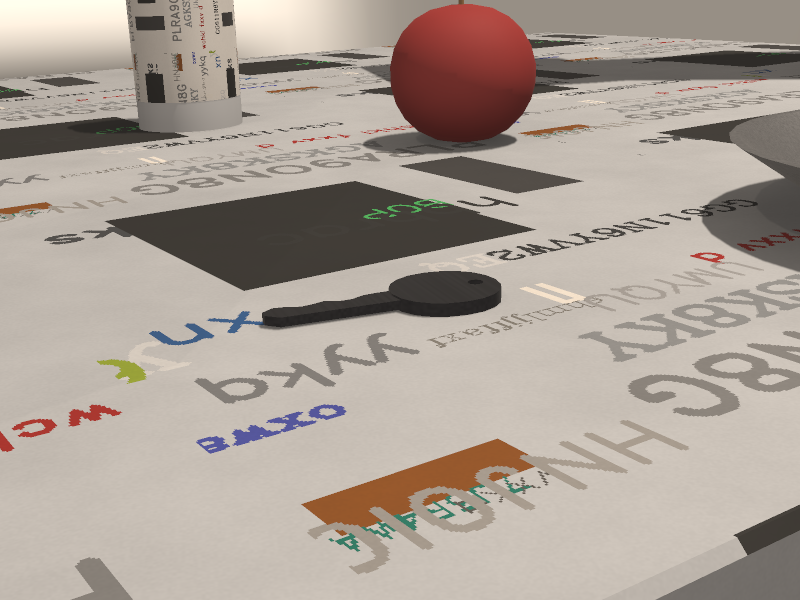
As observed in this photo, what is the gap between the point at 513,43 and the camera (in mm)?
467

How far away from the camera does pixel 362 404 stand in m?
0.206

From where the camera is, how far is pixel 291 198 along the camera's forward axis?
390 millimetres

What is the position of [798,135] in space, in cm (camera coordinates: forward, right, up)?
(36.9, 13.5, 5.6)

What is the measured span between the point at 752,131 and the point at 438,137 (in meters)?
0.166

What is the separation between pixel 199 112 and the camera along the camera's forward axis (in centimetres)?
55.7

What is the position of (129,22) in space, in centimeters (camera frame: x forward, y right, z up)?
(55.6, -13.8, 14.2)

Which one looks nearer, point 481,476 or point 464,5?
point 481,476

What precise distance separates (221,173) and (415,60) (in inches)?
3.84

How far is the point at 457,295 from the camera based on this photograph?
25.9cm

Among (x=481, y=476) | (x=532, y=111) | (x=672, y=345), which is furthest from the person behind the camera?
(x=532, y=111)

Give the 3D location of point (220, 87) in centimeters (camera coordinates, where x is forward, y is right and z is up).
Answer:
(56.0, -9.3, 11.0)

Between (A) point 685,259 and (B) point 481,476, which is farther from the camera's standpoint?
(A) point 685,259

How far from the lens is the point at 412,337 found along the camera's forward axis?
0.791 feet

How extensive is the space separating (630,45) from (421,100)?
572mm

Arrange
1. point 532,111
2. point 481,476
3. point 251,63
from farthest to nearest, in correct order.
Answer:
point 251,63 → point 532,111 → point 481,476

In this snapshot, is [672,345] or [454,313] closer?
[672,345]

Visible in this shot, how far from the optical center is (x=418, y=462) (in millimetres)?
181

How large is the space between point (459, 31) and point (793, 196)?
164mm

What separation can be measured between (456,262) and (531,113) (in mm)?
299

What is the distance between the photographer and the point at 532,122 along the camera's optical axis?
54.8cm

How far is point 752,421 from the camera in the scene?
19.2 cm

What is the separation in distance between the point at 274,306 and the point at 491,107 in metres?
0.228
